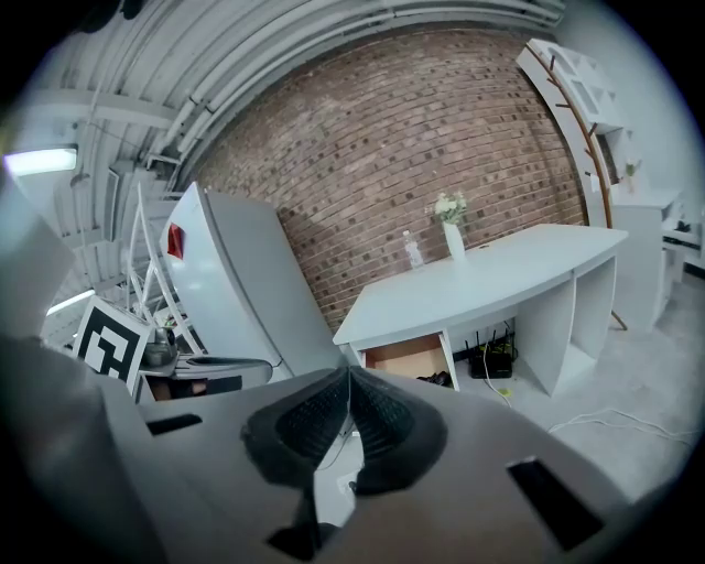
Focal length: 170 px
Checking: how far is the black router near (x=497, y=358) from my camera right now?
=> The black router near (x=497, y=358) sits about 77.5 cm away.
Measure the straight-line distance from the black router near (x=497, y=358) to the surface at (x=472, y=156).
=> Roughly 119.2 cm in a straight line.
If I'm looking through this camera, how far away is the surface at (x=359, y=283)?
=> About 104.0 cm from the camera.
